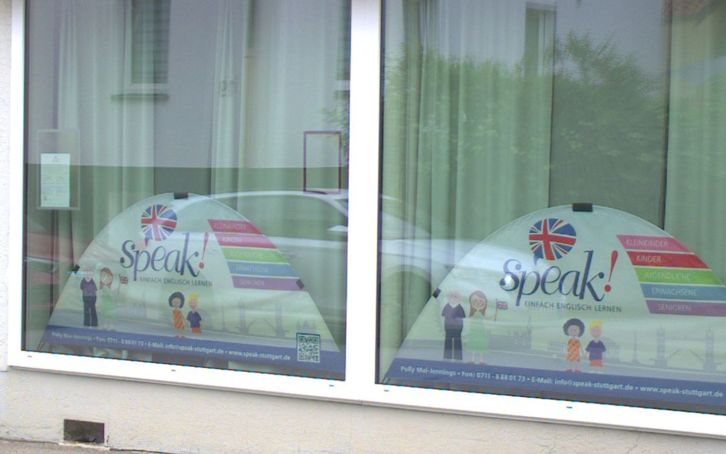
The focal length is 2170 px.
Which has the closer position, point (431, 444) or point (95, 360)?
point (431, 444)

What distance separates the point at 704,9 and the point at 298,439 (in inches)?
120

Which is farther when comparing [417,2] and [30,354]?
[30,354]

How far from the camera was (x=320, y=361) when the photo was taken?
36.8 ft

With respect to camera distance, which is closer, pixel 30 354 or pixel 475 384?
pixel 475 384

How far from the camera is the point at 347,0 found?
10.9m

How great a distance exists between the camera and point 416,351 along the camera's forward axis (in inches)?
429

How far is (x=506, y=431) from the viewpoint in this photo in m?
10.5

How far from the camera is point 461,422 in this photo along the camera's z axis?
10586 millimetres

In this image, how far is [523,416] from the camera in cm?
1041

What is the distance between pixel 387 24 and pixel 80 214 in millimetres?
2329

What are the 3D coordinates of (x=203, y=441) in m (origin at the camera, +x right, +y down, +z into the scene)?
(-0.85, 1.14, 11.52)

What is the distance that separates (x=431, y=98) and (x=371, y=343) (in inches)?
49.8

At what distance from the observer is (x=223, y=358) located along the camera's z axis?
455 inches

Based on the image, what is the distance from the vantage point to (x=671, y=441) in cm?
993

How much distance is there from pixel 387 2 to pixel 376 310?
1.52 meters

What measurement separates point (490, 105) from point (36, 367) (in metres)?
3.15

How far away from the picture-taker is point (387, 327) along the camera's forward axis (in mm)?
10815

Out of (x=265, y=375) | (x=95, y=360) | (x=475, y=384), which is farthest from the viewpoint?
(x=95, y=360)

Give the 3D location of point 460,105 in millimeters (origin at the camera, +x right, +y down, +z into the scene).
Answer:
(484, -600, 10785)

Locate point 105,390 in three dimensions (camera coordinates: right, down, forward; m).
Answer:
(-1.42, 0.89, 11.91)

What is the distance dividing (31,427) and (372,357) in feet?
7.86

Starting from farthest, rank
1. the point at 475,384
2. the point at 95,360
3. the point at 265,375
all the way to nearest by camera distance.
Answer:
1. the point at 95,360
2. the point at 265,375
3. the point at 475,384
